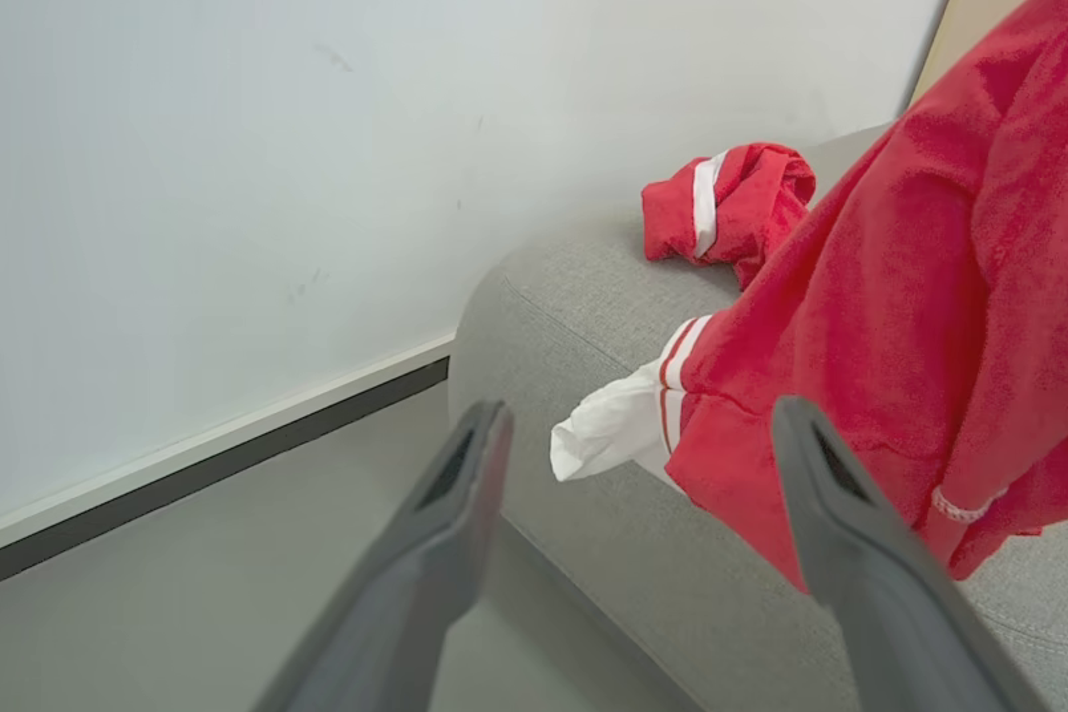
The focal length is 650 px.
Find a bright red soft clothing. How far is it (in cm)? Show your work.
Location: (724, 209)
Endpoints: (706, 263), (741, 147)
Span in the image = √((741 - 706)² + (263 - 147)²) = 121 px
Actual span ≈ 9.7 cm
Distance from the camera = focal length · actual span / span in the image = 650 · 9.7 / 121 = 52.1 cm
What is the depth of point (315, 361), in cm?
75.2
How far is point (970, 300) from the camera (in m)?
0.18
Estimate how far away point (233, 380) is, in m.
0.69
